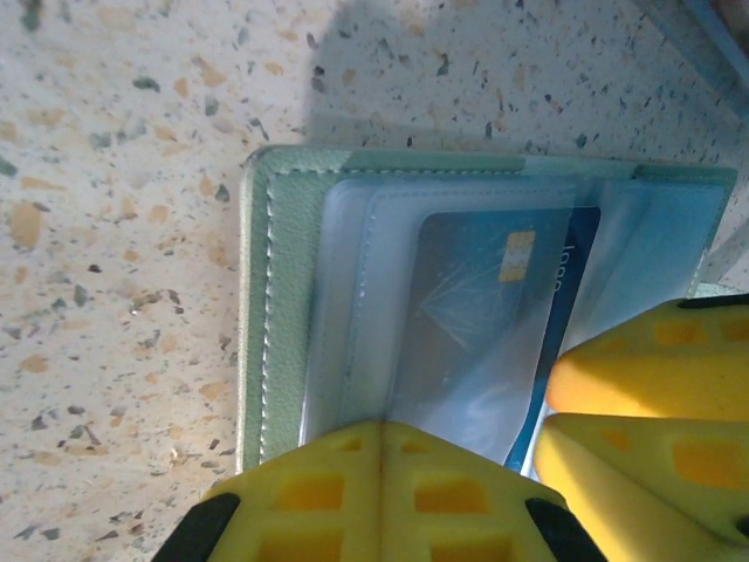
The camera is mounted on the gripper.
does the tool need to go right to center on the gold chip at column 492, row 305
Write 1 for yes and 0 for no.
1
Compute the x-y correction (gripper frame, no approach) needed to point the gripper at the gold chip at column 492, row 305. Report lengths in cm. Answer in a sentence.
You'd move 2.3 cm to the right and 2.4 cm up.
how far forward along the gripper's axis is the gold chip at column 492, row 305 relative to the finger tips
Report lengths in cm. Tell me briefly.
Roughly 1.7 cm ahead of the tips.
